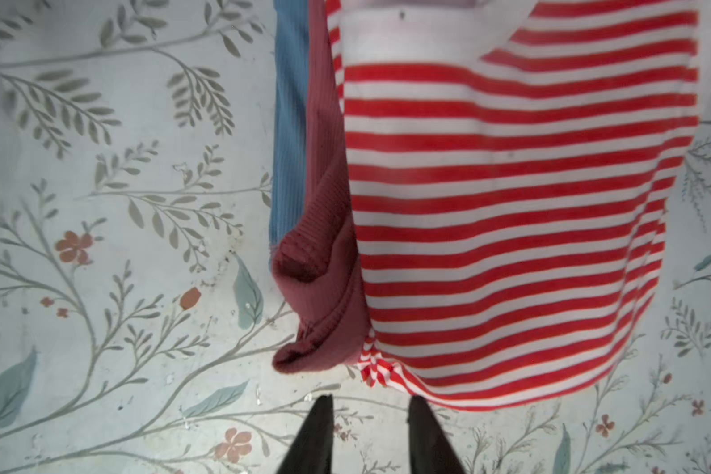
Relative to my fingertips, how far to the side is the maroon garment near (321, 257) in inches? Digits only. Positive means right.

-0.8

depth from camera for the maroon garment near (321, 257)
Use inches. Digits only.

4.1

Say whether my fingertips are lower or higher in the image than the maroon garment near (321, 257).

lower

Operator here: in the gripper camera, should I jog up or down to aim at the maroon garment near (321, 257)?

up

